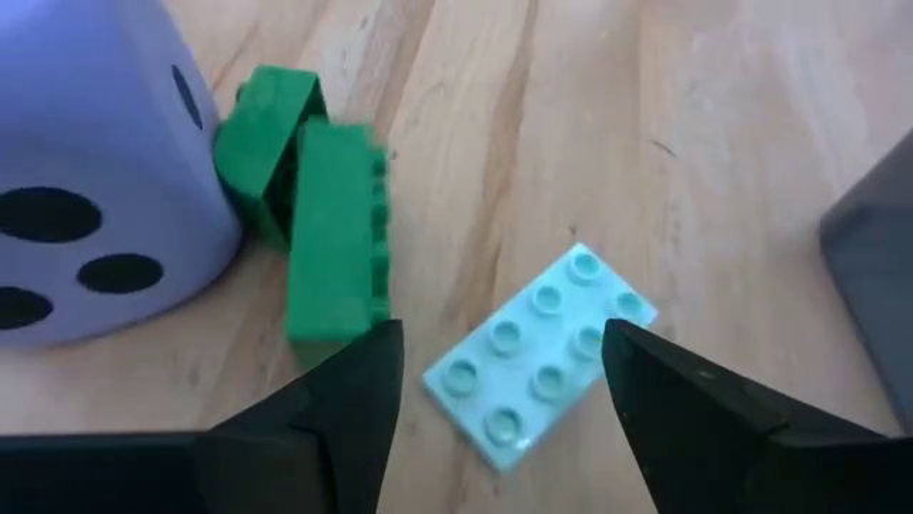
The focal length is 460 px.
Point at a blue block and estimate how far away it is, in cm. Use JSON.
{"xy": [505, 383], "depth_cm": 12.6}
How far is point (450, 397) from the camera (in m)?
0.12
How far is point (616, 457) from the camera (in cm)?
12.3
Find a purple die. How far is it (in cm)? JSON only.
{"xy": [121, 230], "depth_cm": 10.1}
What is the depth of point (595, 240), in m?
0.15
